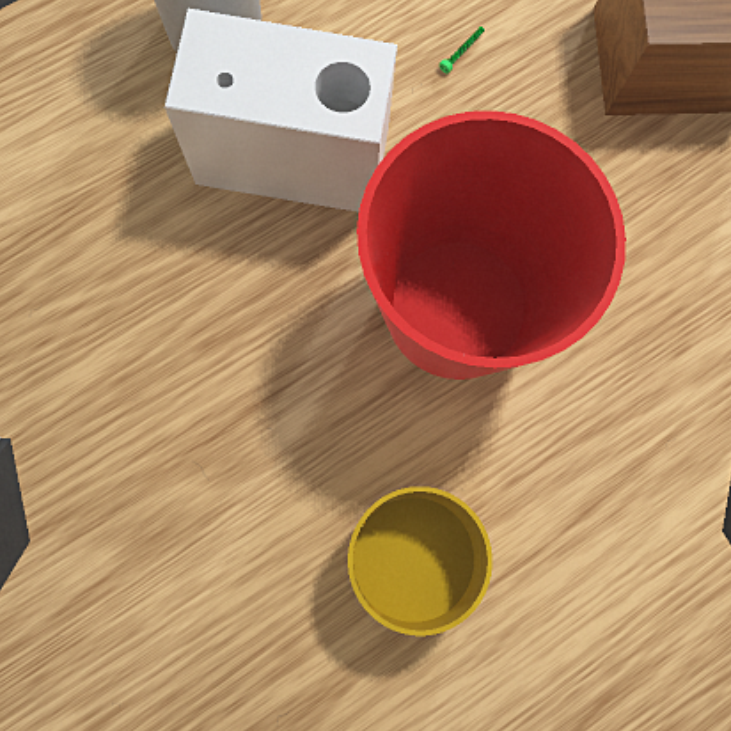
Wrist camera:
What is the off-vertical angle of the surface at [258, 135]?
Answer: 0°.
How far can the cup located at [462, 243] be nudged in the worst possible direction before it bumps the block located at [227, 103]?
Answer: 1.3cm.
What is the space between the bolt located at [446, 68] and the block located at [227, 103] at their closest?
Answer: 3.6cm.
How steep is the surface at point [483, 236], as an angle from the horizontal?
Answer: 81°.
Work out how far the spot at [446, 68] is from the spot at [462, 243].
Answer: 7.9cm.
